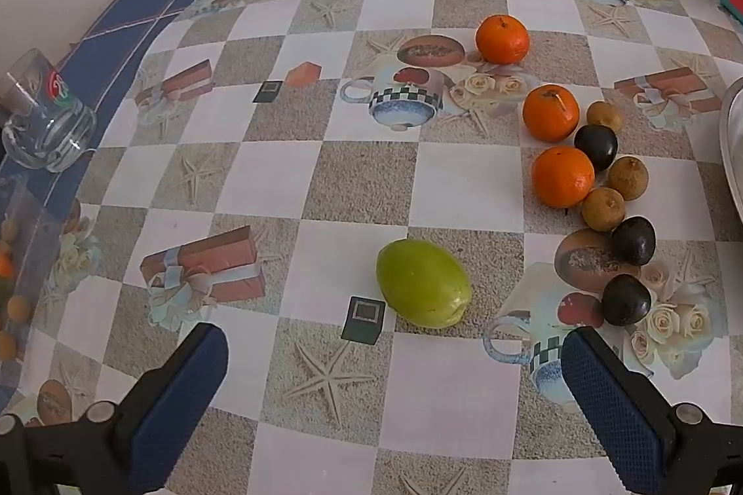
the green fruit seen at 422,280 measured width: 4.9 cm
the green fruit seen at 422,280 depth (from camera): 17.8 cm
